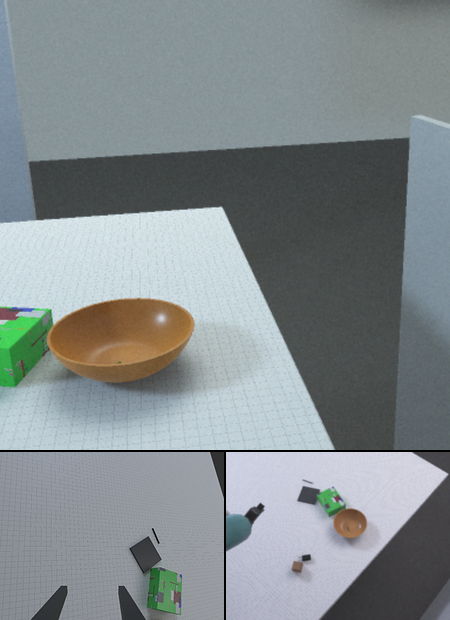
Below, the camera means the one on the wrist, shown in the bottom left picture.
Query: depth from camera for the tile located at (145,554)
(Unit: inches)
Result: In this image, the depth of the tile located at (145,554) is roughly 19.6 in.
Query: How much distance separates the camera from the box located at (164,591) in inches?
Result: The box located at (164,591) has a depth from the camera of 17.8 in.
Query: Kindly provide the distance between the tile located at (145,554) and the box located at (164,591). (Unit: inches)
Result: Straight-line distance, the tile located at (145,554) to the box located at (164,591): 4.4 in.
